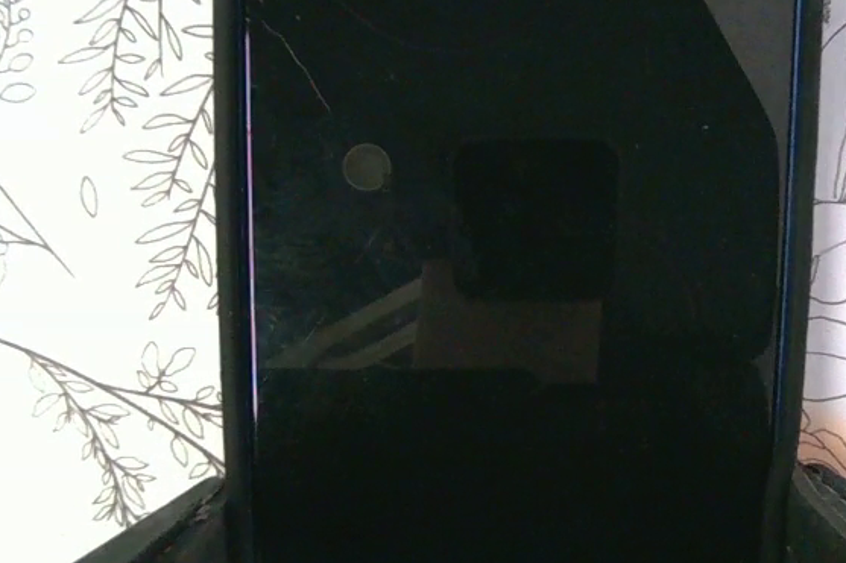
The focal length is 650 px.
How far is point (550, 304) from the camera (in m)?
0.09
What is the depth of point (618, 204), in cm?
9.2
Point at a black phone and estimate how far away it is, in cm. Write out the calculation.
Position in the image: (498, 147)
Edges: (220, 272), (776, 272)
Size in pixels = 776 - 220 = 556 px
Real size ≈ 8.0 cm
Depth = focal length × real size / size in pixels = 650 × 8.0 / 556 = 9.4 cm
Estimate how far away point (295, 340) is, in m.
0.09
